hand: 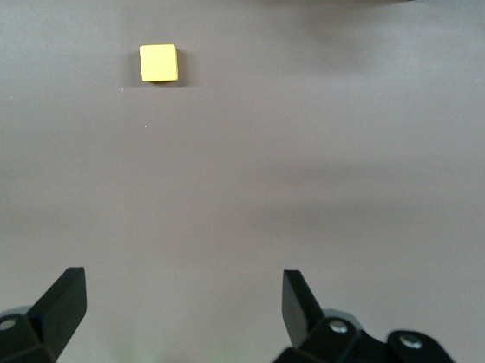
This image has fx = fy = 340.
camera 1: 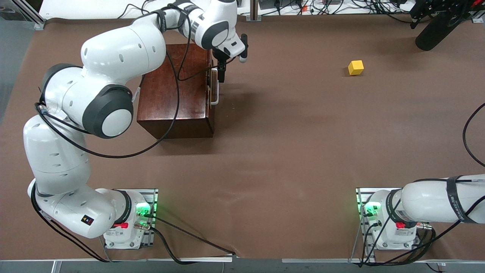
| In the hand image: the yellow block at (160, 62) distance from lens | 46.9 centimeters |
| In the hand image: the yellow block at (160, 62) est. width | 5.2 centimeters |
